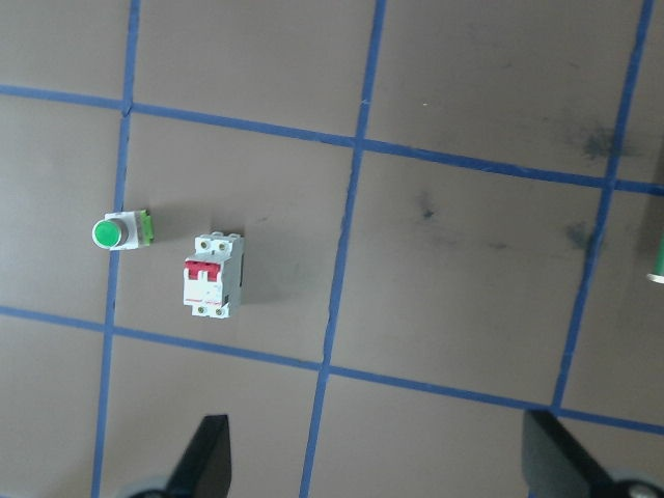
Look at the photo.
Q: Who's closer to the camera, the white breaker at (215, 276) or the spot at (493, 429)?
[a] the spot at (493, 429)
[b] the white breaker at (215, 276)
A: b
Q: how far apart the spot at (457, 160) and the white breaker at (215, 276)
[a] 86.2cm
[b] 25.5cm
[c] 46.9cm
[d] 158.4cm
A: b
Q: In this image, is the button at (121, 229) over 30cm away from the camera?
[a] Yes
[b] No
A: a
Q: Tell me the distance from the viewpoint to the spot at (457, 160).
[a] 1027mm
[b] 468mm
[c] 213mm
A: b
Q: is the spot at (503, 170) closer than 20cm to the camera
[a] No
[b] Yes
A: a
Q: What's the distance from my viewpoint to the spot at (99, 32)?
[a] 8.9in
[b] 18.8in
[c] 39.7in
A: b
